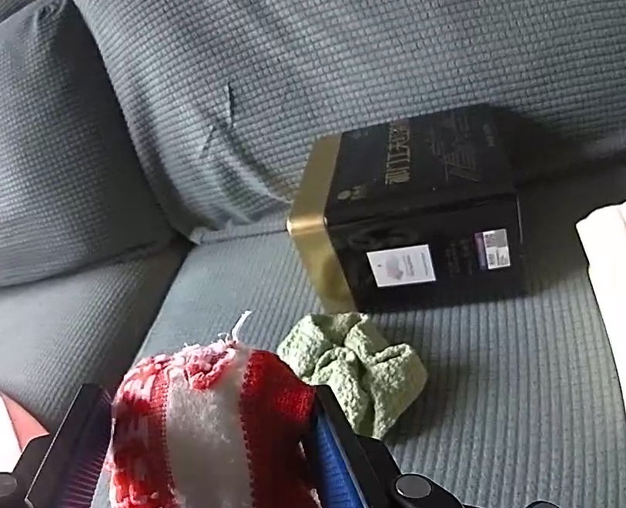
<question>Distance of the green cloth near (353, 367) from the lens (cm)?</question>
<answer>Around 27 centimeters</answer>
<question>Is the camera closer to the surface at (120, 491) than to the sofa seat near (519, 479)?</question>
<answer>Yes</answer>
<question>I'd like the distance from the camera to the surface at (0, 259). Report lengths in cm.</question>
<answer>Around 49 centimeters</answer>
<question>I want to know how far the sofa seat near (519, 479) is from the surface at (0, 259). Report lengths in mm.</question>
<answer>Around 574 millimeters</answer>
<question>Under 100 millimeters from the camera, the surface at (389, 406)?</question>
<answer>No</answer>
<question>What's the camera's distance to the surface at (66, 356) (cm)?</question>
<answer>Around 40 centimeters</answer>
